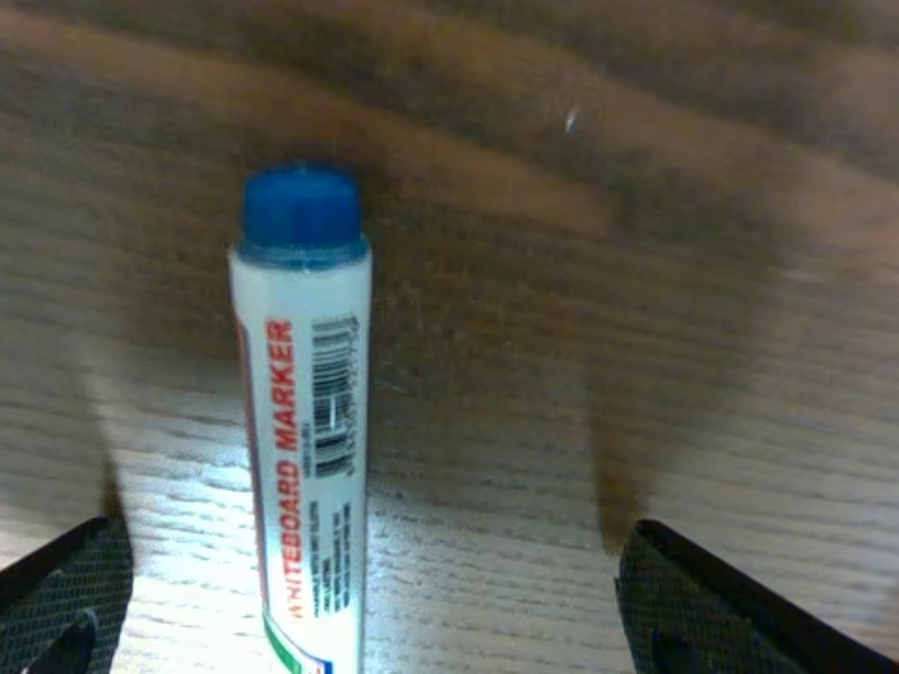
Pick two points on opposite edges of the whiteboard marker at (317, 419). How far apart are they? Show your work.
True span ≈ 1.4 cm
Opposite edges: (248, 419), (366, 419)
Span in pixels = 366 - 248 = 118 px
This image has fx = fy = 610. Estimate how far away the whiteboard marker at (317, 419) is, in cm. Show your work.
Distance from the camera = focal length · true span / span in pixels = 610 · 1.4 / 118 = 7.2 cm
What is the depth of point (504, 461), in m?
0.094
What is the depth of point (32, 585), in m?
0.074
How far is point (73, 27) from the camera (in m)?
0.069
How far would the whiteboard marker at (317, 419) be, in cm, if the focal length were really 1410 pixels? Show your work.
Distance from the camera = focal length · true span / span in pixels = 1410 · 1.4 / 118 = 16.7 cm
